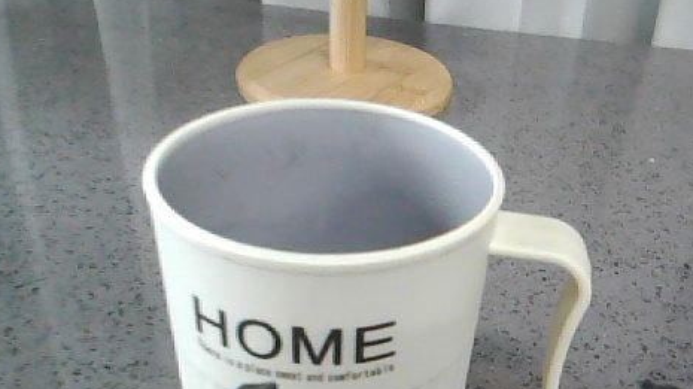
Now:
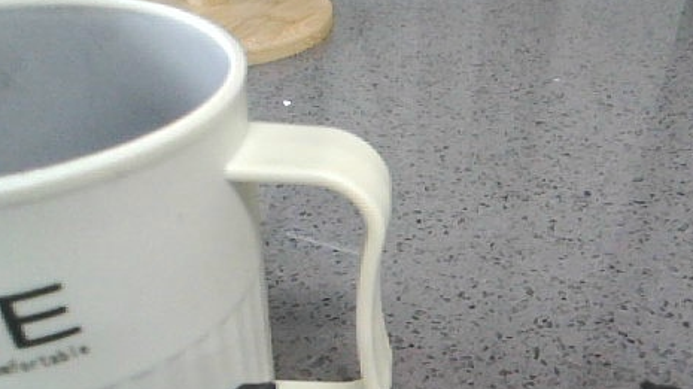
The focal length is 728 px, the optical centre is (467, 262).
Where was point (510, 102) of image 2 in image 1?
[612, 177]
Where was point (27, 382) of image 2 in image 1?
[351, 387]
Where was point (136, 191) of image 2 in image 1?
[450, 262]
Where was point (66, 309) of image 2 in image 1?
[392, 338]
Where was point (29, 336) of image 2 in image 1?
[364, 355]
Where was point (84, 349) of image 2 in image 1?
[391, 367]
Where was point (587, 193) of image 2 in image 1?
[687, 265]
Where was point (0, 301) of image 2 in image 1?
[358, 331]
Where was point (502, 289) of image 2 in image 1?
[621, 344]
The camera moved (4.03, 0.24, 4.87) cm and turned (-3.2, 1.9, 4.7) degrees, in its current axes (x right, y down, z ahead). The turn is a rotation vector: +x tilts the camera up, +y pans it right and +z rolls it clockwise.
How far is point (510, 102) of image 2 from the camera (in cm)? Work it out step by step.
Same point in image 1: (612, 177)
Lens distortion: small
With the camera's turn undone = (612, 177) rotated by (3.2, -1.9, -4.7) degrees = (579, 125)
Disparity in x = 579 − 510 = 69 px
Pixels from centre = 579 − 467 = 112 px
Depth = (focal length × move right − pixels from centre × move ahead) ÷ disparity = (728 × 4.03 − 112 × 4.87) ÷ 69 = (2933.84 − 545.44) ÷ 69 = 2388.4 ÷ 69 = 34.6 cm
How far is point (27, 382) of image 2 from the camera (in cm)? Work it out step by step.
Same point in image 1: (351, 387)
Lens distortion: small
With the camera's turn undone = (351, 387) rotated by (3.2, -1.9, -4.7) degrees = (336, 356)
Disparity in x = 336 − 27 = 309 px
Pixels from centre = 336 − 467 = -131 px
Depth = (focal length × move right − pixels from centre × move ahead) ÷ disparity = (728 × 4.03 − (-131) × 4.87) ÷ 309 = (2933.84 − (-637.97)) ÷ 309 = 3571.81 ÷ 309 = 11.6 cm
